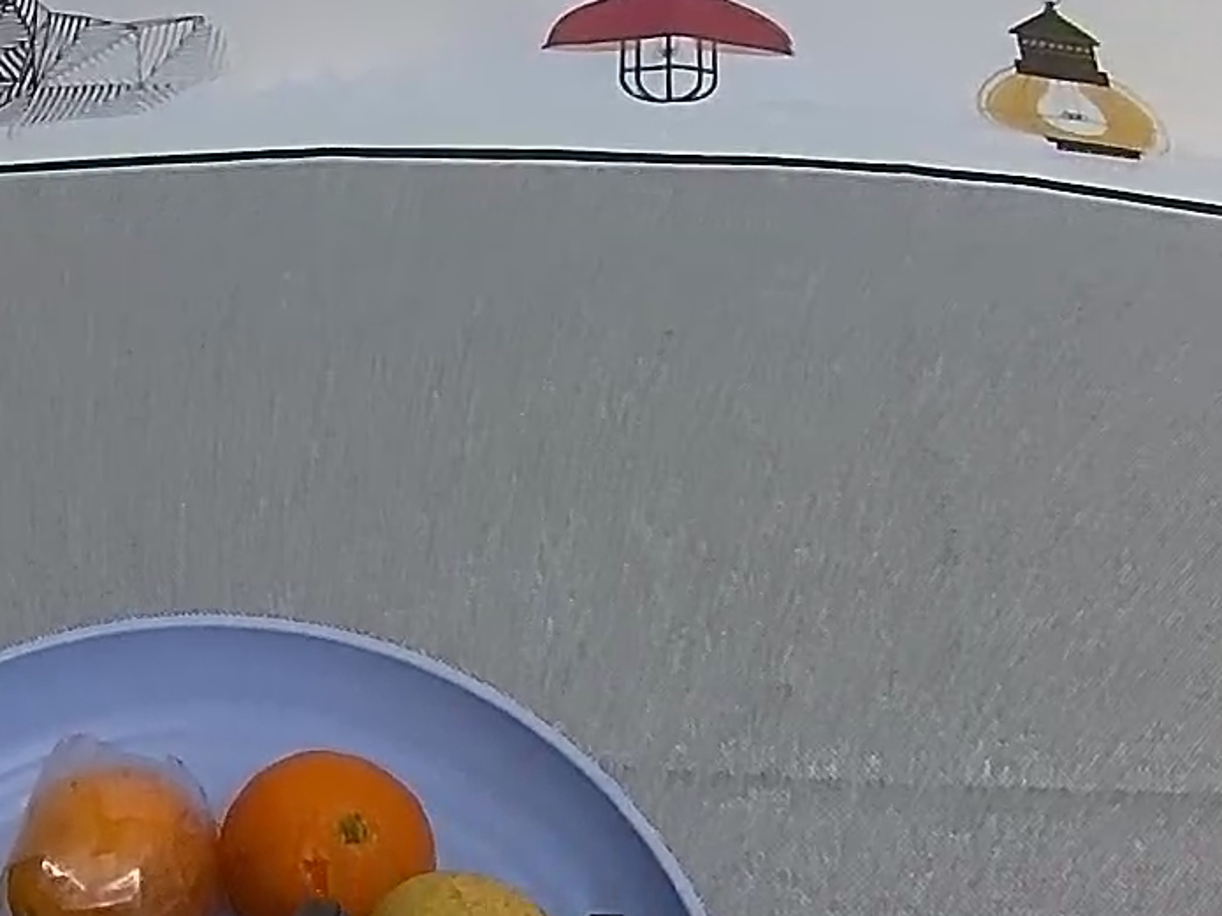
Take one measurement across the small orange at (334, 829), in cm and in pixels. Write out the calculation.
True size ≈ 3.6 cm
Opposite edges: (234, 908), (398, 779)
Apparent size = sqrt((398 - 234)^2 + (908 - 779)^2) = 209 px
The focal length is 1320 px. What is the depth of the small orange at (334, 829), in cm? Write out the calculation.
Depth = focal length * true size / apparent size = 1320 * 3.6 / 209 = 22.7 cm
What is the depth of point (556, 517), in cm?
29.9
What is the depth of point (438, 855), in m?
0.242
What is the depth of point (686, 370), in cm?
32.4
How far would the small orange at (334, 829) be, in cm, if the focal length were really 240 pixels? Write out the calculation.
Depth = focal length * true size / apparent size = 240 * 3.6 / 209 = 4.1 cm
